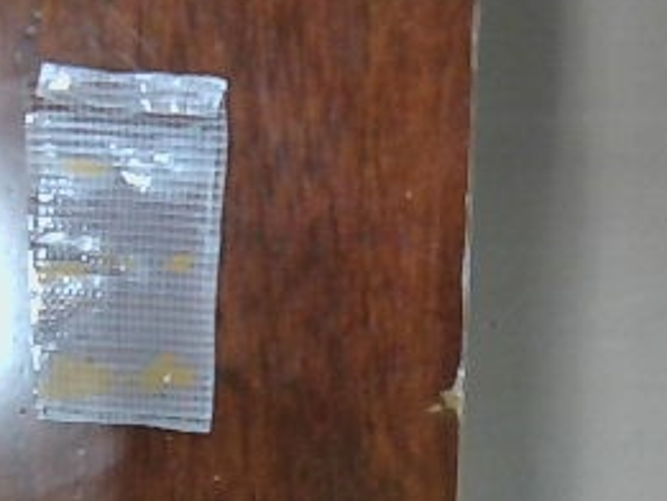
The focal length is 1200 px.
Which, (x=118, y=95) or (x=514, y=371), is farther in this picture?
(x=514, y=371)

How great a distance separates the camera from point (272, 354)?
20.5cm

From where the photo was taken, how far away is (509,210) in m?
0.407

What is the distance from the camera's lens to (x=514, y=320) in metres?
0.413

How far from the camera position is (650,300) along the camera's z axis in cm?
41.4

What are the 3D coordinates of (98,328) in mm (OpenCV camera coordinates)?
(-40, 13, 202)

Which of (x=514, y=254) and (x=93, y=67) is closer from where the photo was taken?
(x=93, y=67)

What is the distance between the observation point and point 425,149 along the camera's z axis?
0.201 m

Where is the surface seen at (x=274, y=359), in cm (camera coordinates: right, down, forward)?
(-1.0, 1.9, 20.5)

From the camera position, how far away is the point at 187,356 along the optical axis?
8.00 inches

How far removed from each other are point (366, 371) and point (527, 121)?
0.216 m

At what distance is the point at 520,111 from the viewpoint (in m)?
0.403

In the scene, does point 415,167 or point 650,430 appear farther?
point 650,430

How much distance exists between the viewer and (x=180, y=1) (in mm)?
197

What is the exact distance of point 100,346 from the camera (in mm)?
202

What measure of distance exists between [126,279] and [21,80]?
3.7 centimetres

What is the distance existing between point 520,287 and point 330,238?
0.219 metres

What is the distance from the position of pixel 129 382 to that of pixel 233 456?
0.022 m

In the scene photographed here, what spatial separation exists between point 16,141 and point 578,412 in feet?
0.887

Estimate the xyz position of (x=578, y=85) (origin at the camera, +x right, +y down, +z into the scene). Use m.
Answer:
(0.080, -0.054, 0.403)
